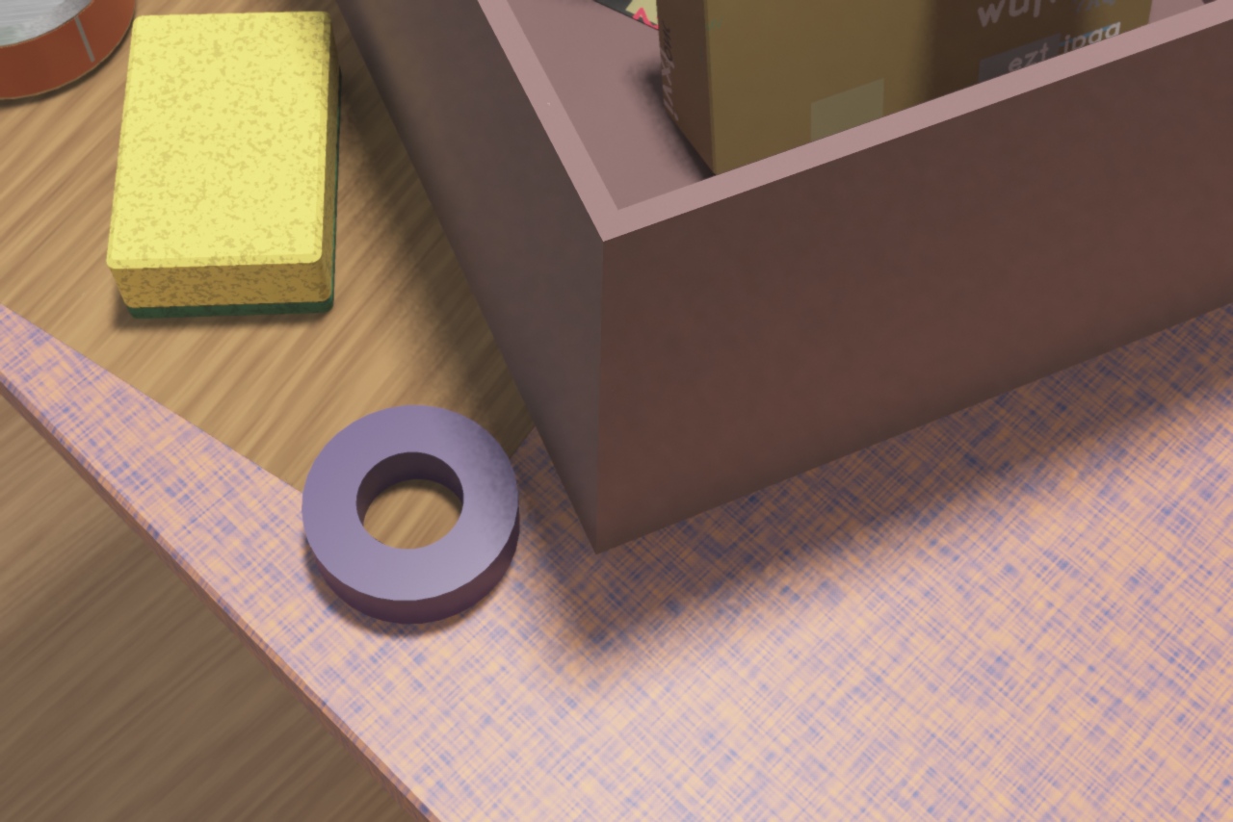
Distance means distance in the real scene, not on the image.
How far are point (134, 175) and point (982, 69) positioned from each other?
0.943 ft

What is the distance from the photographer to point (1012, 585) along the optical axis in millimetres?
503

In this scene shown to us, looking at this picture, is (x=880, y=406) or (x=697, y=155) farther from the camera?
(x=697, y=155)

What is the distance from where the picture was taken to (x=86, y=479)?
538mm

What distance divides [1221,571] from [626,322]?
0.228m

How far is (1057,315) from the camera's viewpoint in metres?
0.497

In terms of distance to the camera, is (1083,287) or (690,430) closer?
(690,430)

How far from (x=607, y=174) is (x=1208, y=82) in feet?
0.715

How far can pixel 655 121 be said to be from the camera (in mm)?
580

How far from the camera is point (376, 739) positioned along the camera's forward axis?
18.76 inches

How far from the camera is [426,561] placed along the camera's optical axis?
1.581 ft

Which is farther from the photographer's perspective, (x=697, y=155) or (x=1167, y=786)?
(x=697, y=155)

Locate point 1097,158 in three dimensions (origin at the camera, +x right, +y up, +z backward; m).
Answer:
(0.122, 0.064, -0.420)

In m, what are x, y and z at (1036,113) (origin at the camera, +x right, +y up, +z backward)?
(0.098, 0.070, -0.387)

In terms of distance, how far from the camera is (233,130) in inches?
21.15

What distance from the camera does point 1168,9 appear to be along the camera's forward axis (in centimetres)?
60.9

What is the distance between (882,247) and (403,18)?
0.168 m

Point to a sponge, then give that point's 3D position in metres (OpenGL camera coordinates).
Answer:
[228, 166], at (-0.124, 0.078, -0.530)
